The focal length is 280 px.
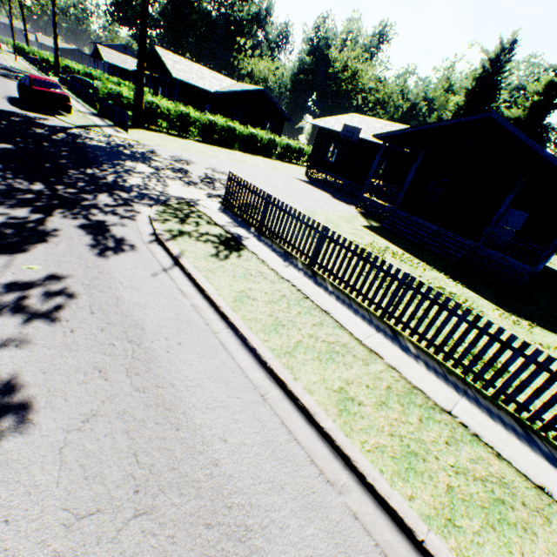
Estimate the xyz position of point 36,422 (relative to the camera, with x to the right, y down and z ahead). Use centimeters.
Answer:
(-239, 142, 274)

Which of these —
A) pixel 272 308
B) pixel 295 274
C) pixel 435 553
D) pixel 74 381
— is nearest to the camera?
pixel 435 553

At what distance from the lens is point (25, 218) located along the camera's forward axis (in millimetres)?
5863

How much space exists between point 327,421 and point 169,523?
202 centimetres

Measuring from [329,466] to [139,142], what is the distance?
19.5 metres

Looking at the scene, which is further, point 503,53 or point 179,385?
point 503,53

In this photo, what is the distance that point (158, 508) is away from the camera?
2.46 meters

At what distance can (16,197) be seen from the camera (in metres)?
6.47

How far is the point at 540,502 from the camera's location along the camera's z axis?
353 cm

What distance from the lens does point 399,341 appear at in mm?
5867

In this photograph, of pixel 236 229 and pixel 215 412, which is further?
pixel 236 229

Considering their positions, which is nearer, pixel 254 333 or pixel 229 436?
pixel 229 436

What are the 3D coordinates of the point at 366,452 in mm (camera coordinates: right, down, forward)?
(1084, 2130, 3416)

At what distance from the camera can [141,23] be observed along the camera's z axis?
62.0ft

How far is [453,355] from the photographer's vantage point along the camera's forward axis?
5.64 m

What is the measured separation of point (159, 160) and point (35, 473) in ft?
48.3

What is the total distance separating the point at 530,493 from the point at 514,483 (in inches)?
7.2

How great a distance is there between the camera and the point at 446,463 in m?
3.61

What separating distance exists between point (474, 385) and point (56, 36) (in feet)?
202

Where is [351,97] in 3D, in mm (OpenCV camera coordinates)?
(15240, -38055, 58406)

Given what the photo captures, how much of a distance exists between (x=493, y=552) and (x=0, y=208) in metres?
9.65

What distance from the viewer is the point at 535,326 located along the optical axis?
30.6 ft

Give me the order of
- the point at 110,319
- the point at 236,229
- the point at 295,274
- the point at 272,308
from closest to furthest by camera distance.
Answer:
the point at 110,319 < the point at 272,308 < the point at 295,274 < the point at 236,229
